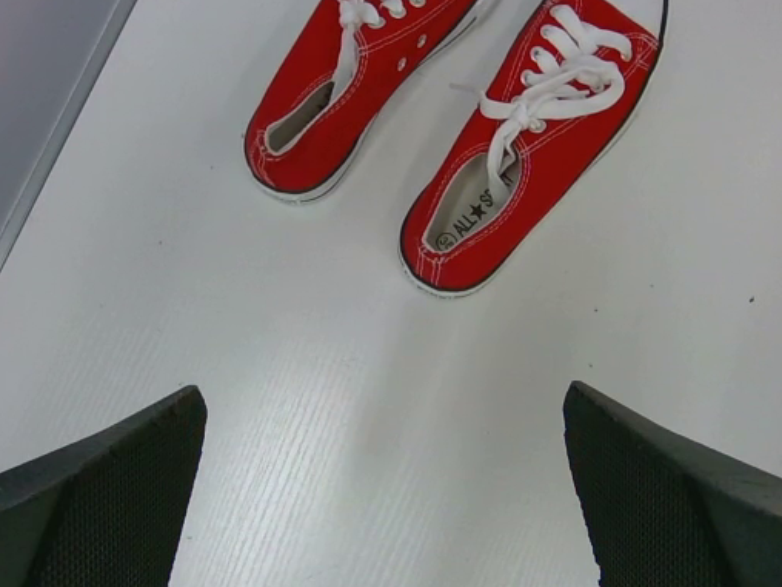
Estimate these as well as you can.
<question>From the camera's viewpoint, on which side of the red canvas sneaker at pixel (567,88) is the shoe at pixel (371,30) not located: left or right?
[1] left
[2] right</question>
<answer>2</answer>
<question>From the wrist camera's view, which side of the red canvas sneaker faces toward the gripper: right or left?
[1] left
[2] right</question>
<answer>1</answer>
